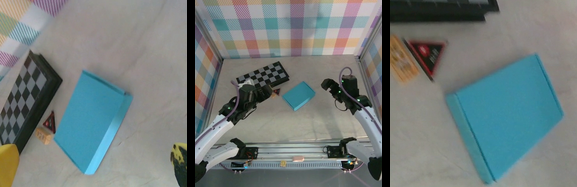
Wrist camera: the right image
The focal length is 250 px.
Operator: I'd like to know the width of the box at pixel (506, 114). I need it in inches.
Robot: Width-wise, the box at pixel (506, 114) comes in at 5.2 inches.
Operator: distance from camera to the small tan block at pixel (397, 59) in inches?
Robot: In this image, the depth of the small tan block at pixel (397, 59) is roughly 12.2 inches.
